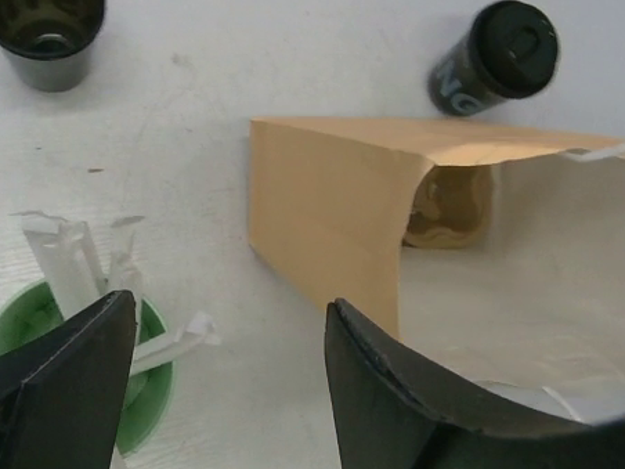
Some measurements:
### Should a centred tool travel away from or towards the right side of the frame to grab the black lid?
Towards.

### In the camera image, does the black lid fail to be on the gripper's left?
Yes.

